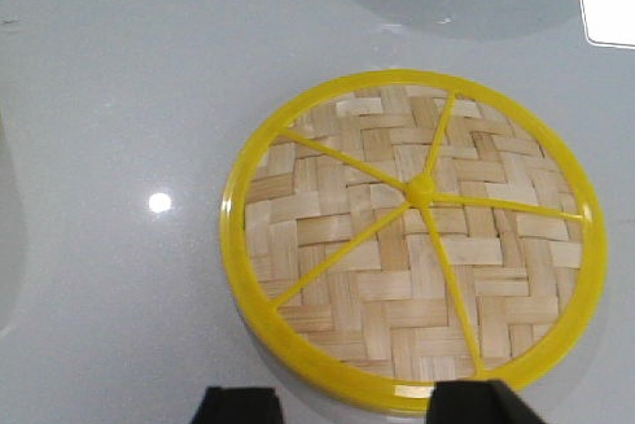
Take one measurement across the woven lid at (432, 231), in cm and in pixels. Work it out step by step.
True size: about 21.8 cm
Endpoints: (231, 280), (593, 193)
Size in the image = sqrt((593 - 231)^2 + (280 - 193)^2) = 372 px
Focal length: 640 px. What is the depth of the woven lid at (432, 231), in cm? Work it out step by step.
Distance from the camera = focal length * true size / size in the image = 640 * 21.8 / 372 = 37.5 cm
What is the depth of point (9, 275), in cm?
35.9
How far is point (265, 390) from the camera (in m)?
0.11
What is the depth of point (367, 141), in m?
0.38
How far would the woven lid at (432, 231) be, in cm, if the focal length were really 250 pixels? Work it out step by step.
Distance from the camera = focal length * true size / size in the image = 250 * 21.8 / 372 = 14.7 cm
